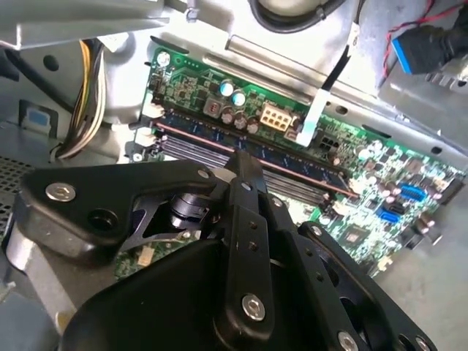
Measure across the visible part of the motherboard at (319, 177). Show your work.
Actual size ≈ 24.6 cm
Edge pixels: (144, 97), (440, 232)
Size in the image = √((440 − 144)² + (232 − 97)²) = 325 px
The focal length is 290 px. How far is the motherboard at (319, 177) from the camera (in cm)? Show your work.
Distance from the camera = focal length × actual size / size in the image = 290 × 24.6 / 325 = 22.0 cm
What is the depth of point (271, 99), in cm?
19.2
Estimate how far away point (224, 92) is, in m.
0.182
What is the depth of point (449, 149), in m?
0.220
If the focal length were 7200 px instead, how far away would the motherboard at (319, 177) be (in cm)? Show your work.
Distance from the camera = focal length × actual size / size in the image = 7200 × 24.6 / 325 = 545.0 cm
